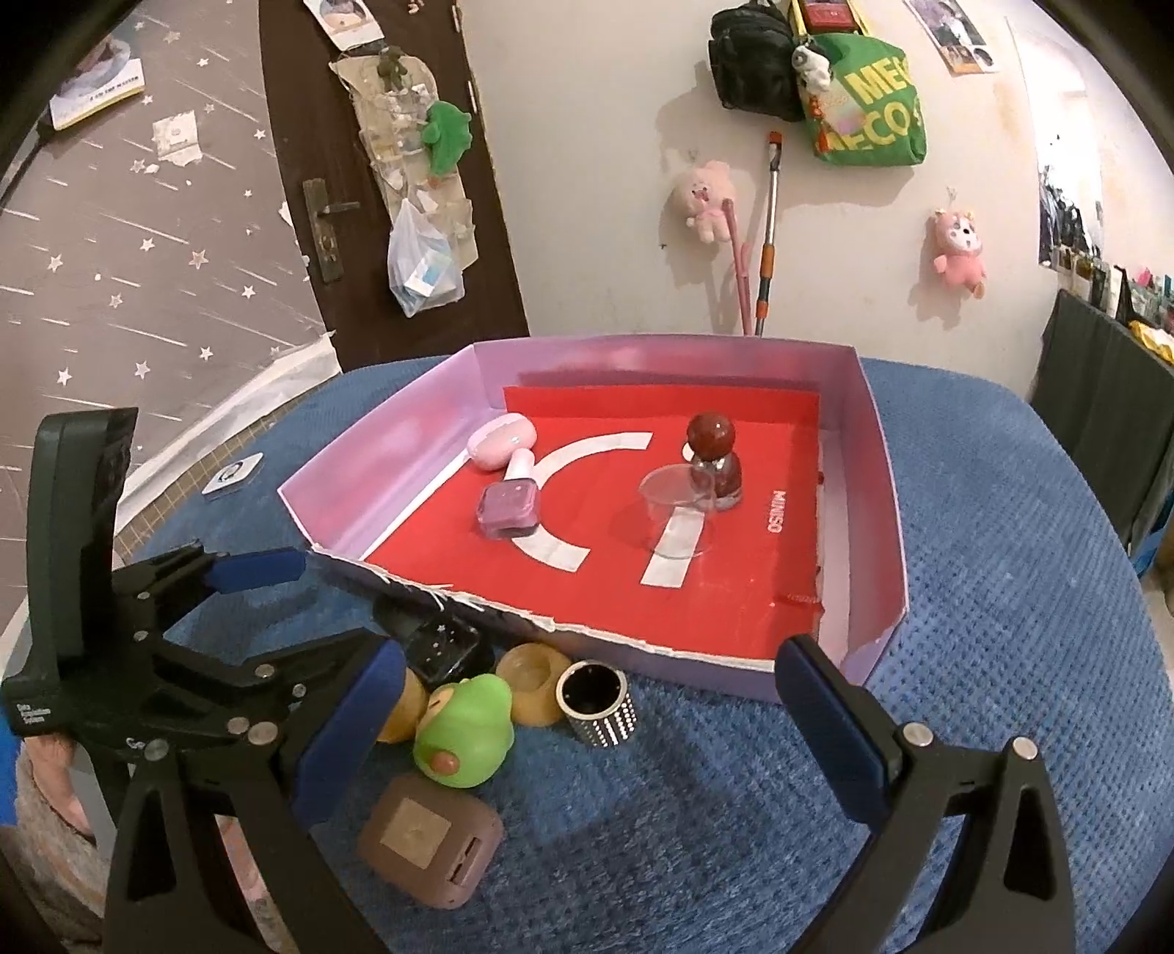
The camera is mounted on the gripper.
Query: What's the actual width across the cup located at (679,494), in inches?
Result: 1.5 inches.
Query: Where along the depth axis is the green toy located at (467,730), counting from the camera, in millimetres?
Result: 135 millimetres.
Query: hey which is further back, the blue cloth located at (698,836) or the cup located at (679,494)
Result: The cup.
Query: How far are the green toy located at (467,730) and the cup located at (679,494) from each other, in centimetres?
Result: 15.6 centimetres.
